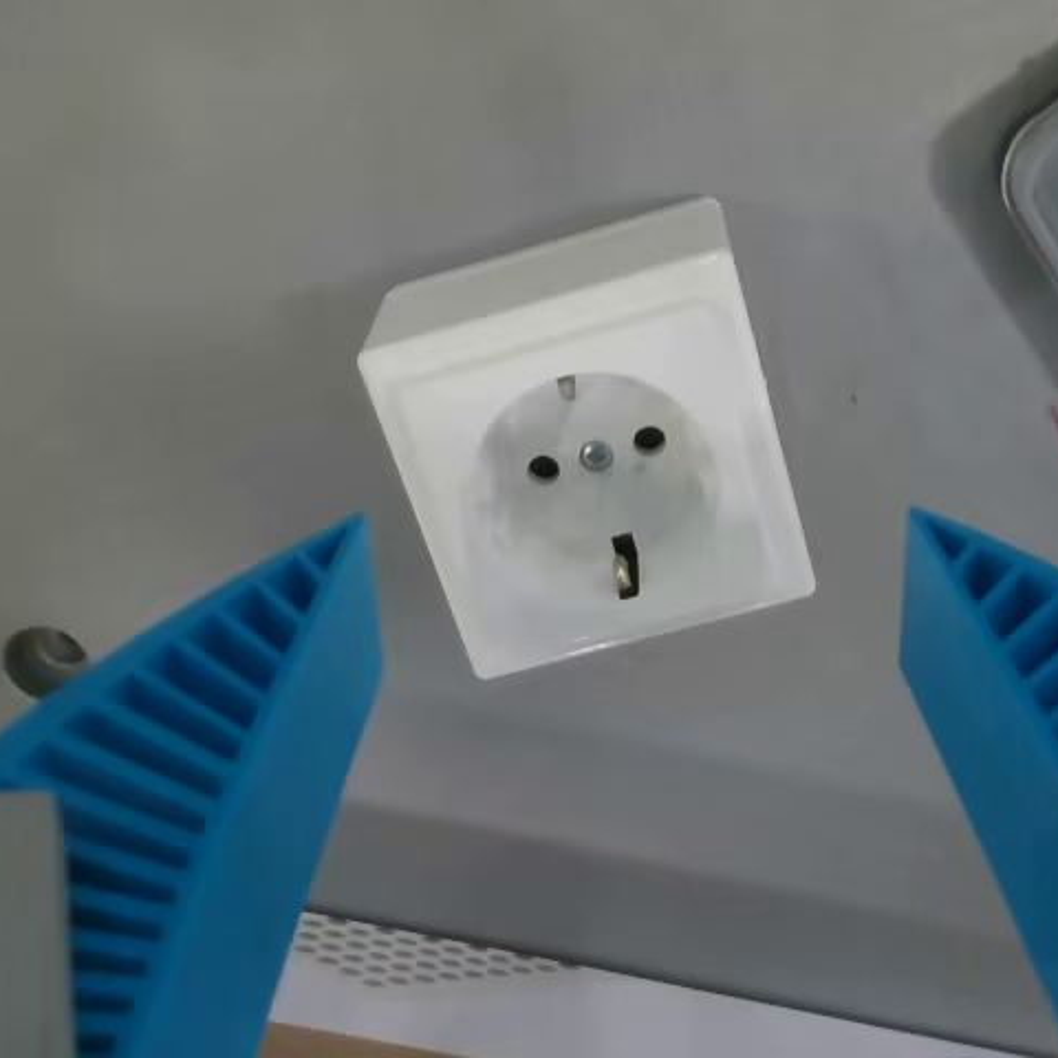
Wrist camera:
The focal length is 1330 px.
how wide the white socket is?
=> 60 mm
